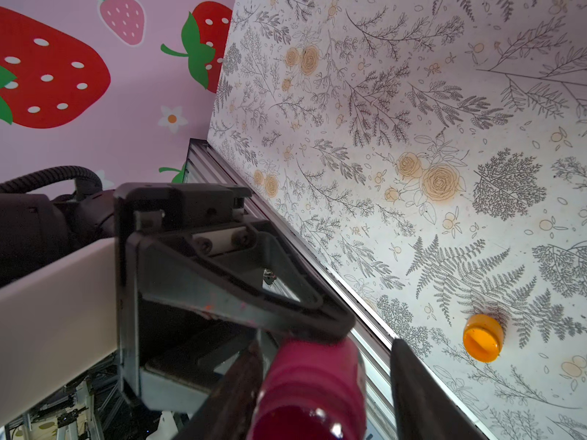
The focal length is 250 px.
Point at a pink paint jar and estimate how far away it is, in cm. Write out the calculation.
Position in the image: (312, 390)
Edges: (260, 389), (364, 389)
Size in pixels = 364 - 260 = 104 px
Real size ≈ 3.2 cm
Depth = focal length × real size / size in pixels = 250 × 3.2 / 104 = 7.7 cm
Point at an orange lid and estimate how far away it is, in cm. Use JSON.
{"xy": [484, 335], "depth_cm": 23.5}
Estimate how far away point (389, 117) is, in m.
0.308
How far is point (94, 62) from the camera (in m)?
0.444
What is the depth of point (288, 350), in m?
0.083
